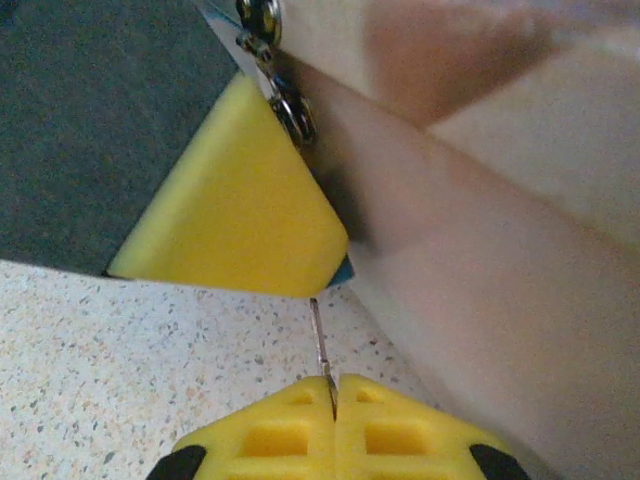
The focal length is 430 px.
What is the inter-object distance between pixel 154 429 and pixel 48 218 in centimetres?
14.2

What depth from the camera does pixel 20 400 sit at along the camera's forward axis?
0.698 feet

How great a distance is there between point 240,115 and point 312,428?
0.051m

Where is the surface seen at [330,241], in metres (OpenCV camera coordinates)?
(0.002, 0.000, 0.085)

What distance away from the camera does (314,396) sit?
8.2cm

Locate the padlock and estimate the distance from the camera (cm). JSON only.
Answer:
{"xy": [293, 116], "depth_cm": 9.2}

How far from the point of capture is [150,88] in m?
0.062

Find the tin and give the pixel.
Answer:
(501, 281)

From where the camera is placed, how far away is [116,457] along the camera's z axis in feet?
0.568

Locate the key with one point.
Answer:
[322,344]

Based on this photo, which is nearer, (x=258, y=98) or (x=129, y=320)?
(x=258, y=98)

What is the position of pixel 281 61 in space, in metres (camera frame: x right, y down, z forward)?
(-0.008, -0.037, 0.089)

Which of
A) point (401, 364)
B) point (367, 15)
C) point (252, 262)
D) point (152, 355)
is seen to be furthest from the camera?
point (152, 355)

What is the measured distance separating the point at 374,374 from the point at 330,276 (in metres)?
0.081

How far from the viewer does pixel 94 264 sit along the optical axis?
0.063 m

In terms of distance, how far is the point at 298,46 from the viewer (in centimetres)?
7.2

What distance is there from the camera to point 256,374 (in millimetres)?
173

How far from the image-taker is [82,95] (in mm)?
61

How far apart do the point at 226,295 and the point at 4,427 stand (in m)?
0.124

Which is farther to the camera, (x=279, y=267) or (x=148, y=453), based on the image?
(x=148, y=453)
